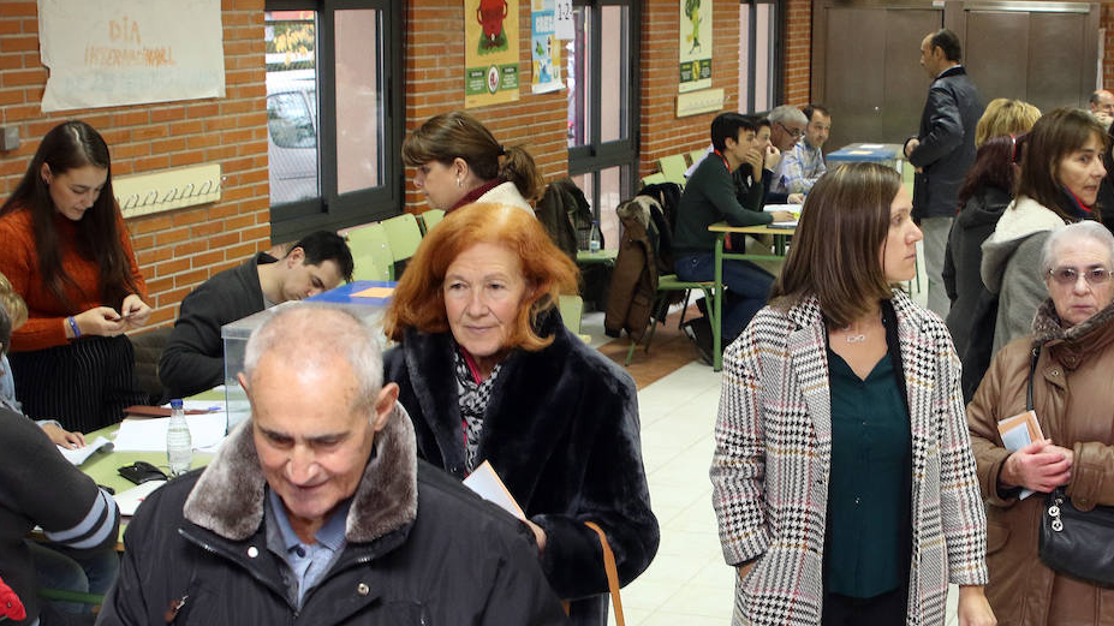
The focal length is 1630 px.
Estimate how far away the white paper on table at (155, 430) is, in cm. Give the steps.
Edge pixels: (113, 440), (226, 431)
True size ≈ 32.9 cm
Apparent size = √((226 − 113)² + (440 − 431)²) = 113 px
Depth = focal length × true size / apparent size = 1630 × 32.9 / 113 = 474.6 cm
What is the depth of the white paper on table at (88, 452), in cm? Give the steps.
Edge pixels: (64, 457), (114, 444)
True size ≈ 14.2 cm
Apparent size = √((114 − 64)² + (457 − 444)²) = 52 px
Depth = focal length × true size / apparent size = 1630 × 14.2 / 52 = 445.1 cm
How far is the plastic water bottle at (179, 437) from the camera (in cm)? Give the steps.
Edge pixels: (179, 399), (179, 475)
True size ≈ 20.7 cm
Apparent size = 475 − 399 = 76 px
Depth = focal length × true size / apparent size = 1630 × 20.7 / 76 = 444.0 cm
